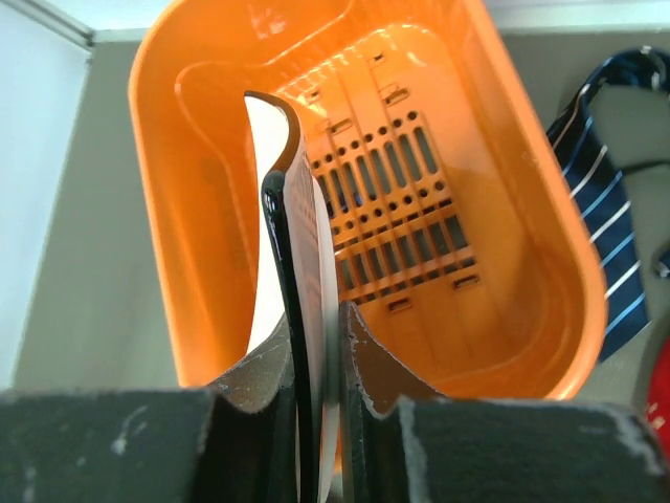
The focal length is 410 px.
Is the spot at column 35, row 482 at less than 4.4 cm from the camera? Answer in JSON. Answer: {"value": true}
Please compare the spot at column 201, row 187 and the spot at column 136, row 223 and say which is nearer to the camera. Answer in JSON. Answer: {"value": "spot at column 201, row 187"}
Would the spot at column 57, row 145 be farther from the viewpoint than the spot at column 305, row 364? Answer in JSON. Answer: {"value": true}
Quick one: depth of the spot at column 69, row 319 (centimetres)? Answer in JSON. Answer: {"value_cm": 62.5}
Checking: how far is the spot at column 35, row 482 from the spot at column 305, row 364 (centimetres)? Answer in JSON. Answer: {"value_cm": 6.5}
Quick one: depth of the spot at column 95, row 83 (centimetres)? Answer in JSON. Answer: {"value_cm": 66.3}
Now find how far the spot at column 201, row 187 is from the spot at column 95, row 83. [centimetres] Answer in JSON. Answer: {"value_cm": 43.5}
